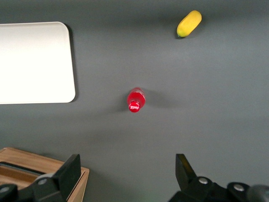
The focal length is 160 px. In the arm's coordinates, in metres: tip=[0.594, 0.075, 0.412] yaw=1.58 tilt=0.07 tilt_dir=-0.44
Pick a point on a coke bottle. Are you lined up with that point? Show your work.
Coke bottle: at (136, 99)
Spot straight below the gripper: (135, 105)
Error right in the image ≈ 0.001 m
Error up in the image ≈ 0.010 m
Image right, in the arm's axes = (cos(yaw), sin(yaw)) = (cos(1.58), sin(1.58)) = (-0.009, 1.000)
Image up, in the arm's axes = (-sin(yaw), cos(yaw)) = (-1.000, -0.009)
Move = error right · image right + error up · image up = 0.001 · (-0.009, 1.000) + 0.010 · (-1.000, -0.009) = (-0.010, 0.001) m
New position = tip + move = (0.594, 0.075) + (-0.010, 0.001) = (0.584, 0.076) m
Distance to move = √((-0.010)² + 0.001²) = 0.010 m
Lined up (within 0.02 m)? 0.010 < 0.02, so yes
